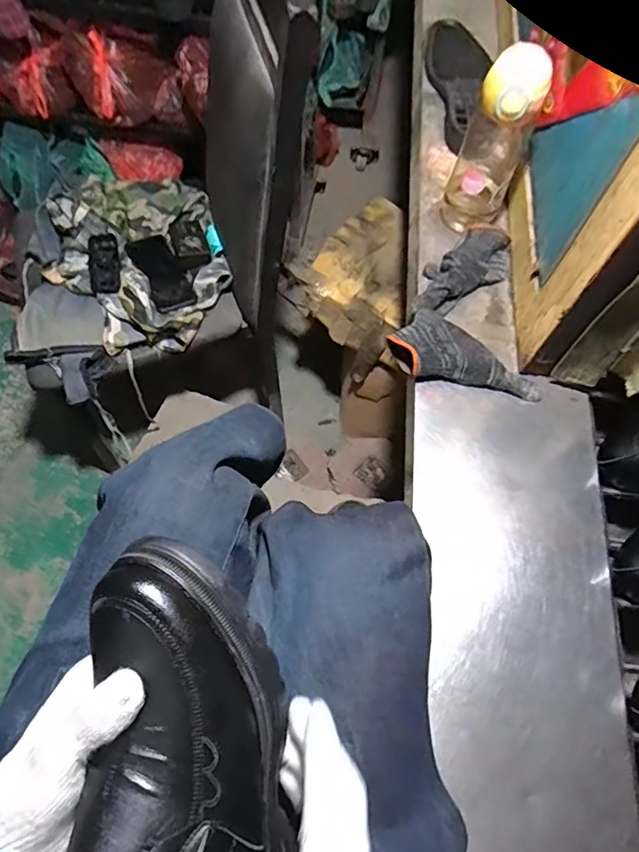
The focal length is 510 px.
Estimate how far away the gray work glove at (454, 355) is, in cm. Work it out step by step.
Edges: (412, 317), (537, 401)
Real size ≈ 18.0 cm
Size in the image = √((537 - 412)² + (401 - 317)²) = 151 px
Depth = focal length × real size / size in the image = 510 × 18.0 / 151 = 60.8 cm
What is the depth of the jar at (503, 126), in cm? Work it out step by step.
Edges: (534, 42), (460, 233)
Real size ≈ 24.9 cm
Size in the image = √((534 - 460)² + (233 - 42)²) = 205 px
Depth = focal length × real size / size in the image = 510 × 24.9 / 205 = 61.9 cm
